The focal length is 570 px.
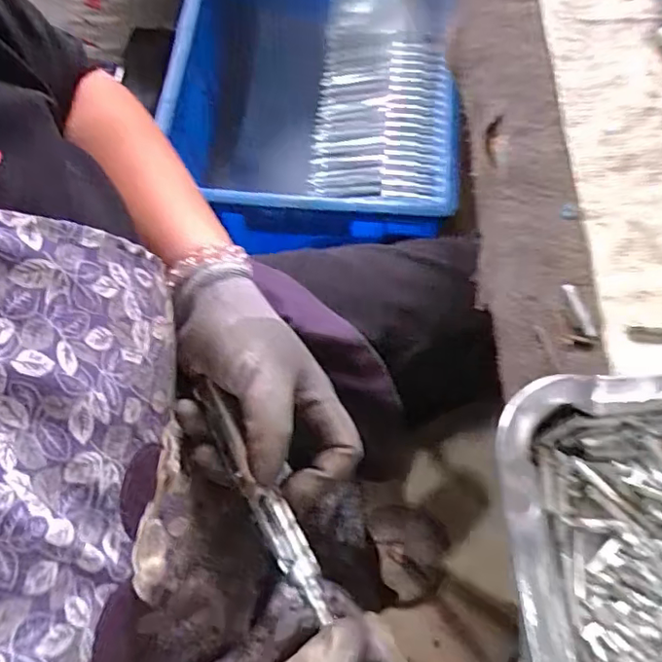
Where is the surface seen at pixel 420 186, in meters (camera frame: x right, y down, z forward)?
(0.093, -0.151, 0.595)

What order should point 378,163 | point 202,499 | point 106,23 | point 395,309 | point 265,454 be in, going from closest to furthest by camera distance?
1. point 265,454
2. point 202,499
3. point 395,309
4. point 378,163
5. point 106,23

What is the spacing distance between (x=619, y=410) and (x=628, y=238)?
10.5cm

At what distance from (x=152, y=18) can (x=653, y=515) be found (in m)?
0.820

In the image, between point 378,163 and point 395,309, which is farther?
point 378,163

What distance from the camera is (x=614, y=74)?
0.351 meters

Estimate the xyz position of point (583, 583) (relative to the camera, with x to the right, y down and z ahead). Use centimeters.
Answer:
(11.1, 11.1, 25.1)

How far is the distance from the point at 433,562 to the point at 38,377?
28.24 inches

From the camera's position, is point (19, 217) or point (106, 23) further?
point (106, 23)

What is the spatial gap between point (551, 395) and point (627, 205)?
137 mm

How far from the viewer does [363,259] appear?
0.454 m

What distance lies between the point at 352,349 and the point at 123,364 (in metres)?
0.202

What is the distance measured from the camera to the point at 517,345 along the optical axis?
0.968 ft

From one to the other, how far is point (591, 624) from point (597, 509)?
0.048m

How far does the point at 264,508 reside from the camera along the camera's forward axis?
30.4 cm

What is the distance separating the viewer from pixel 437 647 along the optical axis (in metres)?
0.755

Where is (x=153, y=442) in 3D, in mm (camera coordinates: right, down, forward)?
(-80, 50, 256)

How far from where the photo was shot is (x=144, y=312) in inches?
10.22

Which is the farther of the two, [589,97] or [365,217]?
[365,217]

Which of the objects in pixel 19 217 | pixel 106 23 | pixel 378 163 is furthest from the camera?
pixel 106 23

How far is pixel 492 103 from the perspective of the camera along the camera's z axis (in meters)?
0.353

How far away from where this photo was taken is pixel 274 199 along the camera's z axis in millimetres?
527

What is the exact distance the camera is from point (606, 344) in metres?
0.292
